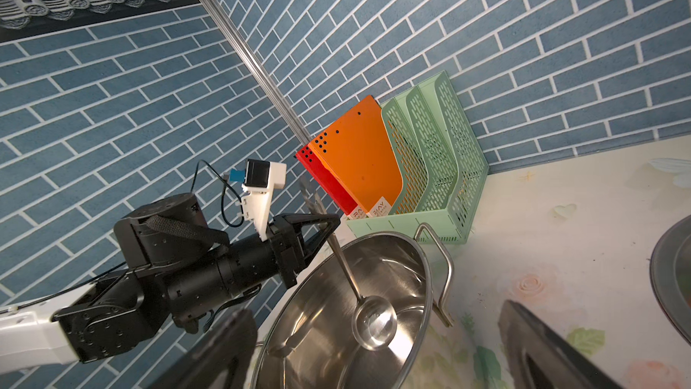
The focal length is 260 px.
In the plane at right angles to the fingers, the tool must move to align with the steel pot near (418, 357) by 4.7 centimeters right and 18.2 centimeters down.
Along the gripper's pointing direction, the steel pot lies ahead of the fingertips by 8.7 centimeters.
